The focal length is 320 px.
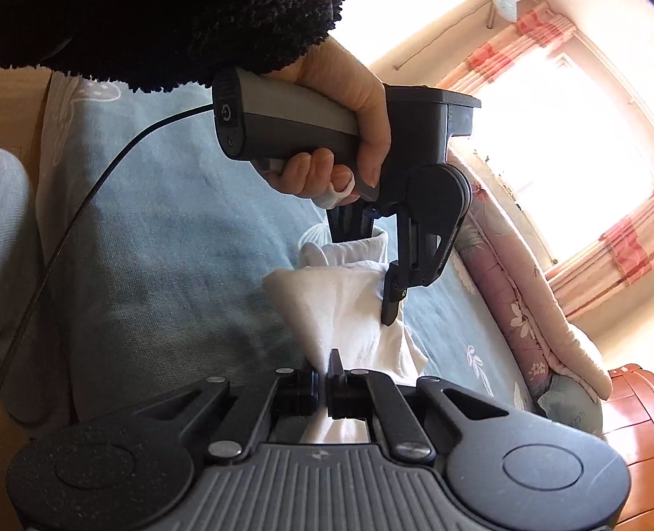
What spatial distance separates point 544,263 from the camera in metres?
2.08

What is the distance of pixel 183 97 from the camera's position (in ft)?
1.09

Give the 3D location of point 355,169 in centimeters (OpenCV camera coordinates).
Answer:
(1.7, -5.5, 17.8)

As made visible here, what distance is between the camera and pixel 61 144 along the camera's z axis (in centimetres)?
18.5

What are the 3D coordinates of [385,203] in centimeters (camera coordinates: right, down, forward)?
(4.1, -4.4, 22.1)

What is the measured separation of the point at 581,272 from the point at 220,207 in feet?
8.45

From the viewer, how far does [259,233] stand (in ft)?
0.95

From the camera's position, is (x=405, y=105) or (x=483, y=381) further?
(x=483, y=381)

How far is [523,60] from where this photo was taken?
186.7cm

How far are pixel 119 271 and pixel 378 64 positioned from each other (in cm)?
259.6

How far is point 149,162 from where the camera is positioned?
0.24 m

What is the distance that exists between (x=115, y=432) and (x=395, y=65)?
2.81 meters

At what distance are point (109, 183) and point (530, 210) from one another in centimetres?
276.1

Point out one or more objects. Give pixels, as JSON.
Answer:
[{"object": "black cable", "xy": [93, 190]}, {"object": "bright curtained window", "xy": [566, 139]}]

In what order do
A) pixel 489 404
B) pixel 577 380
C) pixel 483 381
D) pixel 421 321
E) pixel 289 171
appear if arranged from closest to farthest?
pixel 489 404, pixel 289 171, pixel 421 321, pixel 483 381, pixel 577 380

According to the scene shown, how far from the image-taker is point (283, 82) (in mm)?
121

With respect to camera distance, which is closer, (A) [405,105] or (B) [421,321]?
(A) [405,105]

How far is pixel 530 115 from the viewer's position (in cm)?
211.0
